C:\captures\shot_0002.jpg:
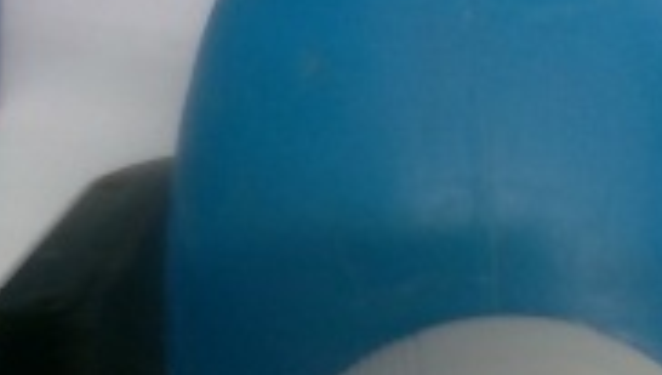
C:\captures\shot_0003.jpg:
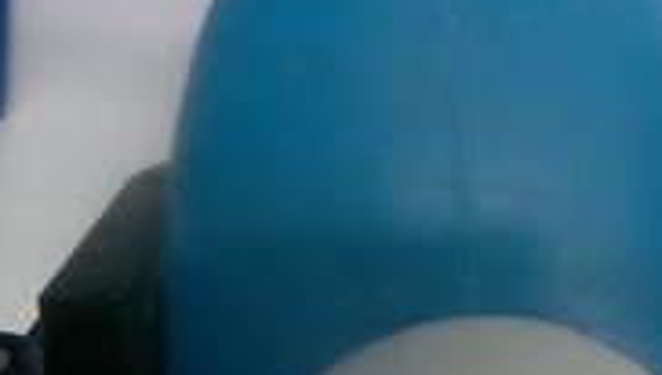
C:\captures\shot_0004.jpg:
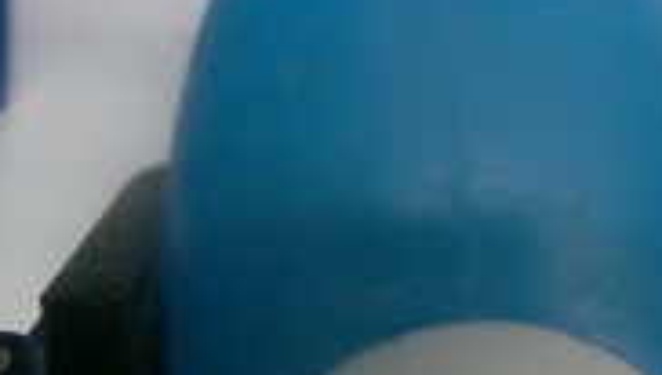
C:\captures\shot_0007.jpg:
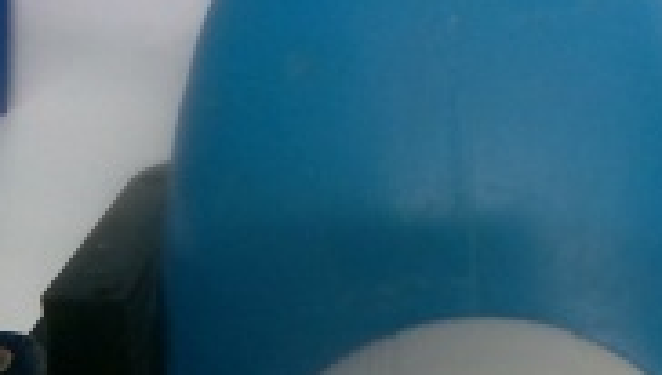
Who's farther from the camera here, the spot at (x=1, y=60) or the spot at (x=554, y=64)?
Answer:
spot at (x=1, y=60)
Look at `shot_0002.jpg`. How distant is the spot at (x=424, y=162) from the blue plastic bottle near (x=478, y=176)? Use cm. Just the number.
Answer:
0.5
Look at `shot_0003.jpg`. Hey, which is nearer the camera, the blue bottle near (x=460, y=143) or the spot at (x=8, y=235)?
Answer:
blue bottle near (x=460, y=143)
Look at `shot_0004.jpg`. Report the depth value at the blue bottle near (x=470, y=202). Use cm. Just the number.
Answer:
7.0
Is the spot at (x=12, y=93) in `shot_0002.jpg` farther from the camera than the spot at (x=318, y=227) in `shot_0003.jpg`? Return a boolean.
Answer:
true
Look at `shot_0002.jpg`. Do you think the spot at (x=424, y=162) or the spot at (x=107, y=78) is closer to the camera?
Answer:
spot at (x=424, y=162)
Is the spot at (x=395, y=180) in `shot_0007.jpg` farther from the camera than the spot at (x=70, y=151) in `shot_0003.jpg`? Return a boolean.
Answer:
false
